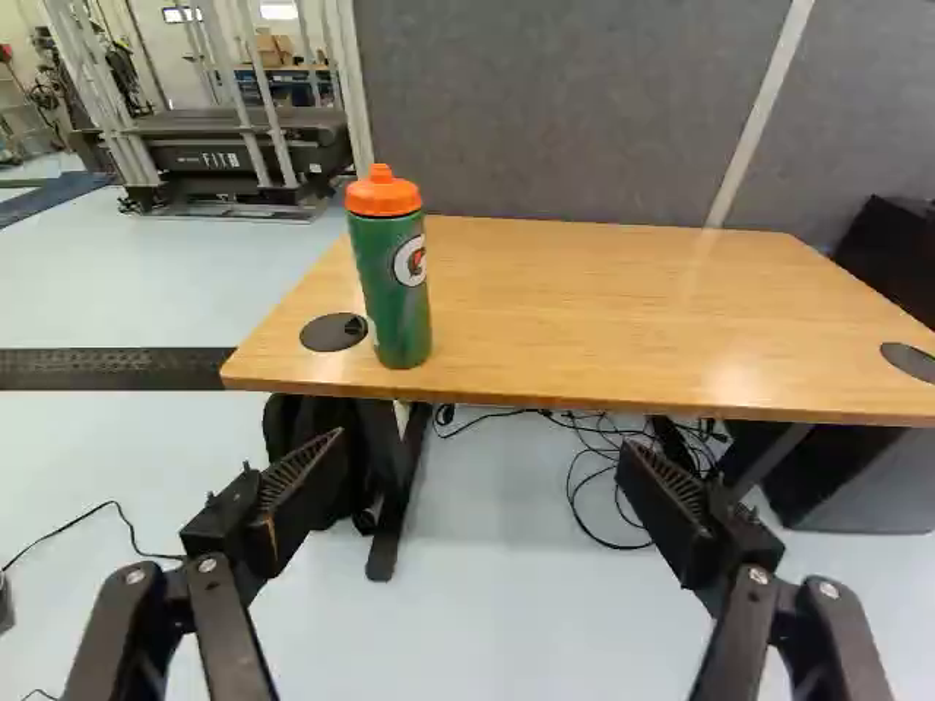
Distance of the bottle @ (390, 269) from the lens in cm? Around 32.7 centimetres
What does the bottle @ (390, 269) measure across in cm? Around 6.6 centimetres
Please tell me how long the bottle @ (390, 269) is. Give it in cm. Around 20.6 centimetres
